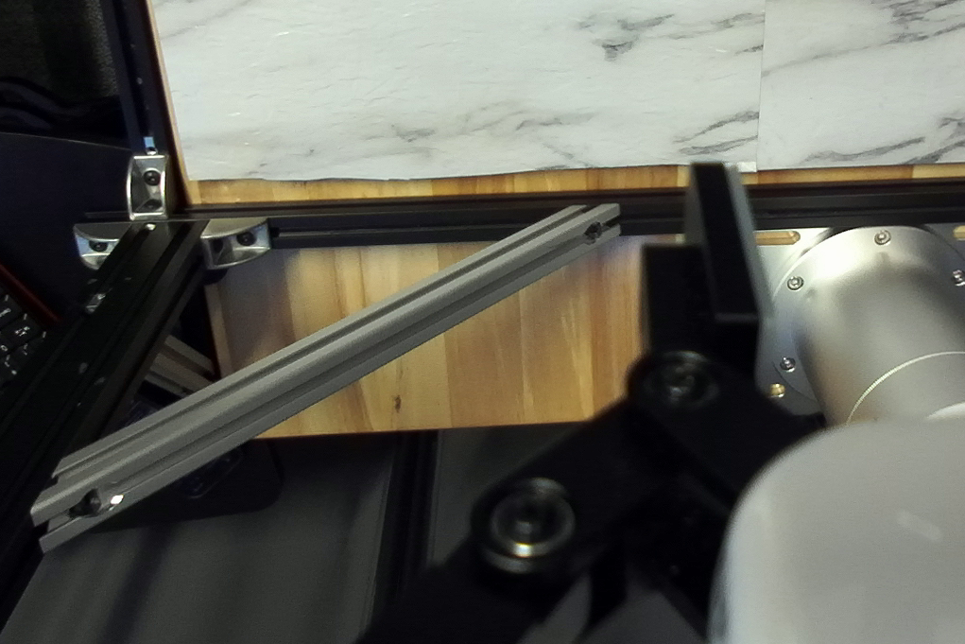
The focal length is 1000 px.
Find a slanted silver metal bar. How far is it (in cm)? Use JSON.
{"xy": [210, 422], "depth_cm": 38.2}
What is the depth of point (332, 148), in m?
0.53
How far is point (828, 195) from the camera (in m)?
0.55
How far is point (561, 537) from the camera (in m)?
0.09
